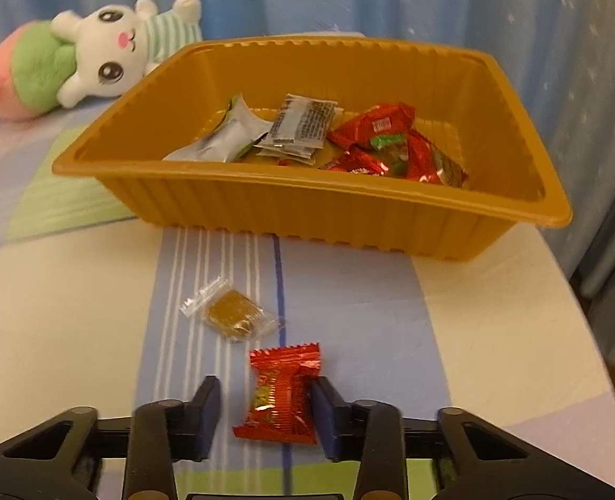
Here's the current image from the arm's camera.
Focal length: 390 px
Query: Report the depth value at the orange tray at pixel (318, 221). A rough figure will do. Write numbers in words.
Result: two hundred ten millimetres
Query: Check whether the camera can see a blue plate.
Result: no
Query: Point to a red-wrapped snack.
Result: (281, 401)
